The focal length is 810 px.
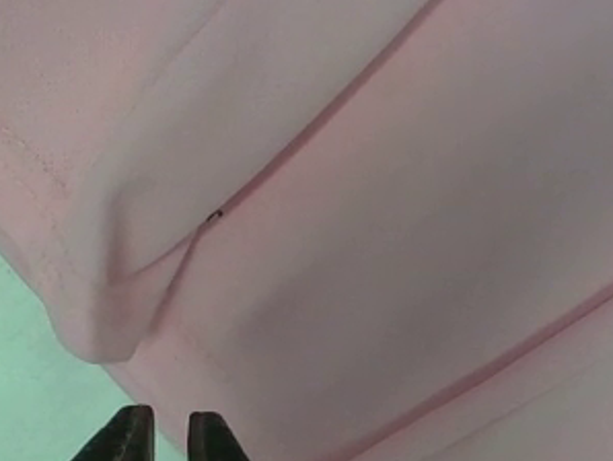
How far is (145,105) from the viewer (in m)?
0.19

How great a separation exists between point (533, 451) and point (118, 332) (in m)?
0.10

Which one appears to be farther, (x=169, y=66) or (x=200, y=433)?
(x=169, y=66)

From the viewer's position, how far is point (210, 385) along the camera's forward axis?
0.20 meters

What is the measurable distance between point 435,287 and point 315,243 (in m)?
0.03

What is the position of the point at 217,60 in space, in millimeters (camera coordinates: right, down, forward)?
(-21, -38, 186)

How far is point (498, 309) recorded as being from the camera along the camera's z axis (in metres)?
0.19

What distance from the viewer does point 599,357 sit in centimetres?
19.0

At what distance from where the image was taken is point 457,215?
19.0 centimetres

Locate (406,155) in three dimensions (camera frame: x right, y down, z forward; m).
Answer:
(0.022, -0.016, 0.189)

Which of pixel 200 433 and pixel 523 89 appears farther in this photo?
pixel 523 89

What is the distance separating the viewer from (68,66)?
192mm

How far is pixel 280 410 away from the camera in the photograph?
198 mm

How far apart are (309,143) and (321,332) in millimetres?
45

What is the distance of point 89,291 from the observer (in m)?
0.19

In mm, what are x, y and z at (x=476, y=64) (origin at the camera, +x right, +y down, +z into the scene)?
(36, -35, 185)

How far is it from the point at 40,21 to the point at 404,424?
13.1cm

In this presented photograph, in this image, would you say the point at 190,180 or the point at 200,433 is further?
the point at 190,180

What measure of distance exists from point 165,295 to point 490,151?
0.08m

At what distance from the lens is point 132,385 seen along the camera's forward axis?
20.2 cm

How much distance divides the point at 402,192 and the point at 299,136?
0.088ft
